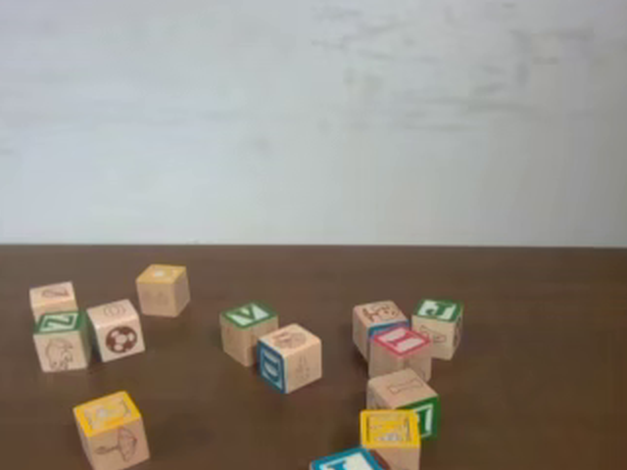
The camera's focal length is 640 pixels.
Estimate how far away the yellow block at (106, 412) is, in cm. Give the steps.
Actual span ≈ 2.9 cm
Edges: (79, 422), (133, 404)
Span in pixels = sqrt((133 - 79)^2 + (422 - 404)^2) = 57 px
Depth = focal length * actual span / span in pixels = 640 * 2.9 / 57 = 32.6 cm
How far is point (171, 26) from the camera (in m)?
0.533
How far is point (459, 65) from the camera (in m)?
0.542
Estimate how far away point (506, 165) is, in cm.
58.2
